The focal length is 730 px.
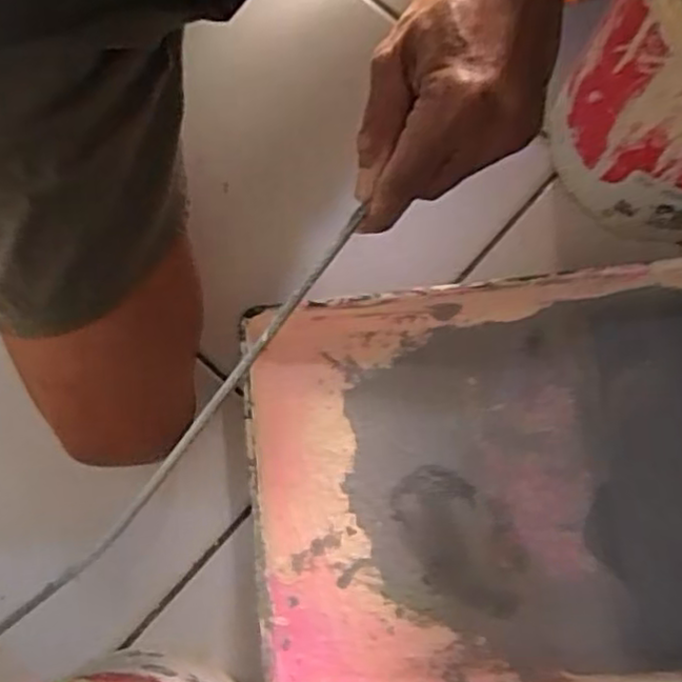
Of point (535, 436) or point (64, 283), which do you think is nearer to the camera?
point (64, 283)

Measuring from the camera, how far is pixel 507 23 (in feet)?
1.01

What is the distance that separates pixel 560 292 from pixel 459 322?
73mm

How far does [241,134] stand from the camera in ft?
2.04

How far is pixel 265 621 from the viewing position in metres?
0.46

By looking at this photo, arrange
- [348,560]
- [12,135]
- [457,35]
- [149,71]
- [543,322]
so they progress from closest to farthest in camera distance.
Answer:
1. [457,35]
2. [12,135]
3. [149,71]
4. [348,560]
5. [543,322]

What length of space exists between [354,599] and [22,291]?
0.29 metres

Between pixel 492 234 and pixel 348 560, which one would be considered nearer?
pixel 348 560

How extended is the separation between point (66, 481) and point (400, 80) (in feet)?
1.26

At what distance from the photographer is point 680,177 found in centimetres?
52.7

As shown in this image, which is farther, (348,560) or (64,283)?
(348,560)

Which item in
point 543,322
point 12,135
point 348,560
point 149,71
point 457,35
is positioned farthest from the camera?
point 543,322

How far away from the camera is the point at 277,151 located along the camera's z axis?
2.072 feet

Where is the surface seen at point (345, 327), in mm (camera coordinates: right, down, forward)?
(2, -7, 544)

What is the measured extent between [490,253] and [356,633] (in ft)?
1.03

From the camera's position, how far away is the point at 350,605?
49.2 centimetres

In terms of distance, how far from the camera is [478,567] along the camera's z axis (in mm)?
506

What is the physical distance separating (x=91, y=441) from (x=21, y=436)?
0.455ft

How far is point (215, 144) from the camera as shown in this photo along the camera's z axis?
611 mm

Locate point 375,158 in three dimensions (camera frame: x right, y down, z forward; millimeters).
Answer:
(14, -78, 328)

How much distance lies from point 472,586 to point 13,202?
38.0 cm

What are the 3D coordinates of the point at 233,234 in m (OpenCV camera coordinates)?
(-0.089, -0.084, 0.597)

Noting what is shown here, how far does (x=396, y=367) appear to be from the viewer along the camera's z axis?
0.54 m
